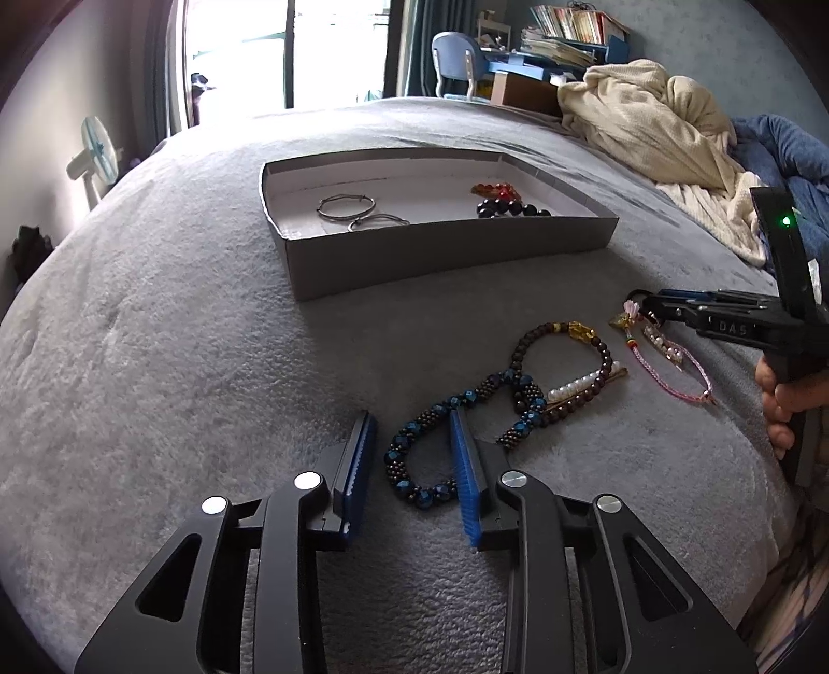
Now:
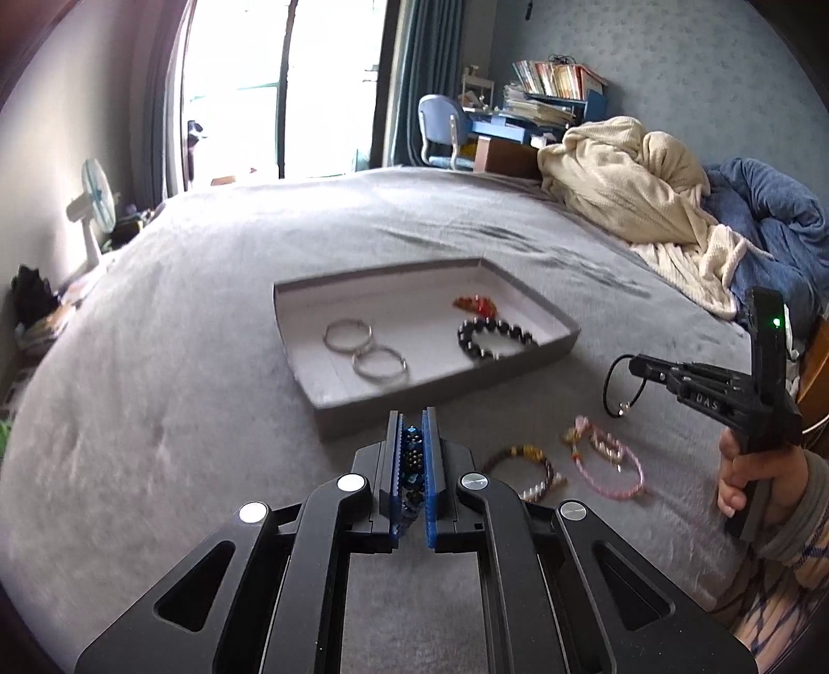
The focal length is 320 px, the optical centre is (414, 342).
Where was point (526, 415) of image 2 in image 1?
[566, 292]
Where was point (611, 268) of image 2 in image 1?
[638, 196]
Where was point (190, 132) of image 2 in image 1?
[194, 84]
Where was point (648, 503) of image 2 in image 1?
[719, 415]
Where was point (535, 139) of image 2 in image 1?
[554, 77]
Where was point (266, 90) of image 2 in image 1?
[273, 41]
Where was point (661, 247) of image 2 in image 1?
[687, 188]
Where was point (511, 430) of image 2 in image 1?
[550, 305]
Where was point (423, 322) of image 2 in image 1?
[436, 201]
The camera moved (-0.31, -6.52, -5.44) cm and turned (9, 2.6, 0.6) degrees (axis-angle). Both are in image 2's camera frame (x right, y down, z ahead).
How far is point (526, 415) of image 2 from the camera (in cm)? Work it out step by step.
In image 1: (566, 292)
Lens distortion: too large to triangulate
Estimated depth ≈ 25.9 cm
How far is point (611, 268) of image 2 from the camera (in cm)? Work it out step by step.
In image 1: (638, 196)
Lens distortion: too large to triangulate
Estimated depth ≈ 64.6 cm
